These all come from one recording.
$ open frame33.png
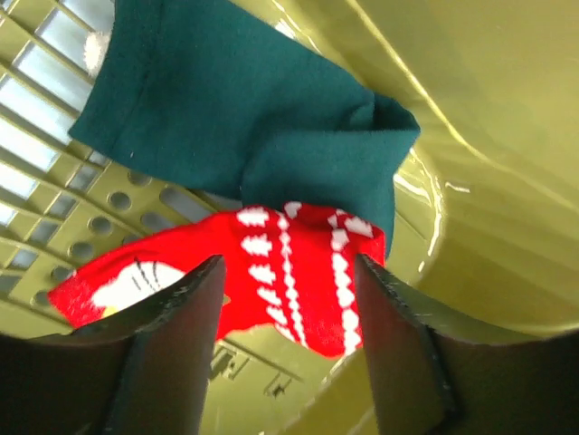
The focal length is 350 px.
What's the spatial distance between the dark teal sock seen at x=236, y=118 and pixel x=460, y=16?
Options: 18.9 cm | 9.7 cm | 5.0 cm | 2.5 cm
9.7 cm
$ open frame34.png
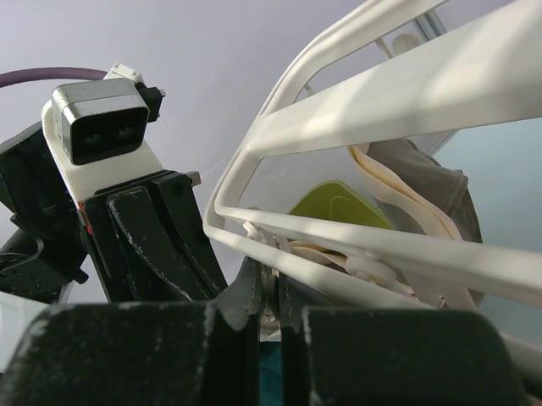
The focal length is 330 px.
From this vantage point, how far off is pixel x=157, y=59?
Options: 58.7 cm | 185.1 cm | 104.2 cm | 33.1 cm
58.7 cm
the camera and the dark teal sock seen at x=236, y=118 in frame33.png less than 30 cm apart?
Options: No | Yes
Yes
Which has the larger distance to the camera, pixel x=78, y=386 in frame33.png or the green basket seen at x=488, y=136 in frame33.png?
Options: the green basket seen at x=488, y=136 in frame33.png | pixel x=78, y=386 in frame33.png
the green basket seen at x=488, y=136 in frame33.png
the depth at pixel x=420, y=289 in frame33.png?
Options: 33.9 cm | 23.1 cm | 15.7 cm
23.1 cm
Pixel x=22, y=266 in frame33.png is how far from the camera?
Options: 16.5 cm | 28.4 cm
16.5 cm
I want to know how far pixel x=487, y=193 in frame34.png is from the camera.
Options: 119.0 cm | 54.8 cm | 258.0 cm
54.8 cm
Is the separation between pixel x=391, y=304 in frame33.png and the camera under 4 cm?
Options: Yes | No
No
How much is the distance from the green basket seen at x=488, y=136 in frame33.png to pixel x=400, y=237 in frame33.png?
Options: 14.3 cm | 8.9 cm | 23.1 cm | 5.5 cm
8.9 cm
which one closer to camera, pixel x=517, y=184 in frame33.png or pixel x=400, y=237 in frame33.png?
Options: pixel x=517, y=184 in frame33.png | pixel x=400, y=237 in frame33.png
pixel x=517, y=184 in frame33.png
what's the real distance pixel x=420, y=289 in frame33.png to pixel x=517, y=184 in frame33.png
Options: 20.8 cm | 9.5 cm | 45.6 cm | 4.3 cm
9.5 cm
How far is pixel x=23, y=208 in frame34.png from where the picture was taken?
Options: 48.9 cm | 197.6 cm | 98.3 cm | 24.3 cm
24.3 cm
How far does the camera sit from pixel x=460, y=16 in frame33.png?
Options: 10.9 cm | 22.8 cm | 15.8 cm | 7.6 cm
10.9 cm
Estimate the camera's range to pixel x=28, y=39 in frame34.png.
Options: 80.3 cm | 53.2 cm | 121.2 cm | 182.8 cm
53.2 cm
